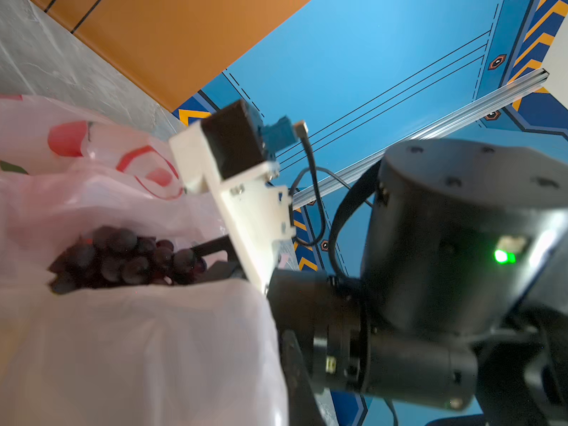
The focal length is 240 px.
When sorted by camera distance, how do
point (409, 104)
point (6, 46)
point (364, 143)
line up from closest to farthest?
point (6, 46) → point (409, 104) → point (364, 143)

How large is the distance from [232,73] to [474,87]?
0.751 metres

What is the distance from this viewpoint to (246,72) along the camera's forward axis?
53.7 cm

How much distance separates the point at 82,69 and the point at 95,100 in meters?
0.052

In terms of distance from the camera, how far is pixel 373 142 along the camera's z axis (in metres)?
0.860

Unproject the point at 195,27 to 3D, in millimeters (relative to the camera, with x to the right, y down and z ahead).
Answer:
(-167, -326, 442)

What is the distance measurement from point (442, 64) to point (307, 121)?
0.390 metres

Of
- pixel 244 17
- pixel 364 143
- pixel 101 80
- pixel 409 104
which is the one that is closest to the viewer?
pixel 101 80

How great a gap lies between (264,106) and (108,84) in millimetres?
337

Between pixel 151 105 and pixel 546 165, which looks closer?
pixel 546 165

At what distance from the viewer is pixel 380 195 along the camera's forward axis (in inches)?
4.03

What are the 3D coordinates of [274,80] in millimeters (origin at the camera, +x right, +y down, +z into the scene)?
(-24, -299, 568)

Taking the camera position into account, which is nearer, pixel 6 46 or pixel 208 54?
pixel 6 46

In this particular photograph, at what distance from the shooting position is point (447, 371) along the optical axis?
0.110m

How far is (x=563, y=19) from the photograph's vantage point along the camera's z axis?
24.52 inches

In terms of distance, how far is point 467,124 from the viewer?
0.818m

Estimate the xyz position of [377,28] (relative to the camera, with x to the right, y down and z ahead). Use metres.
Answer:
(0.209, -0.385, 0.528)

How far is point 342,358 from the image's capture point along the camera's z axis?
116 millimetres

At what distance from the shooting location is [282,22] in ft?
1.543

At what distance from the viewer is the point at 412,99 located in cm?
72.9

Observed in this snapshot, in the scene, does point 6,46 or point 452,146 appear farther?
point 6,46

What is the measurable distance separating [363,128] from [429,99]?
21.1 centimetres

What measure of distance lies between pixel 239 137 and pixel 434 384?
0.140 meters
